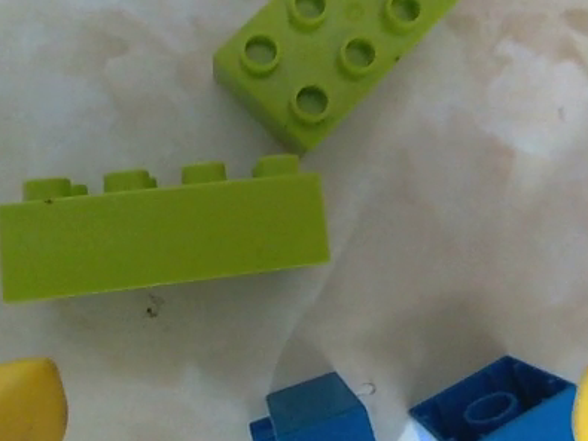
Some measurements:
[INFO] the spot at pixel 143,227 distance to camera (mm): 117
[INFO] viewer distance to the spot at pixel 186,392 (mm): 147
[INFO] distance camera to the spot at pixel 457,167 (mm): 158
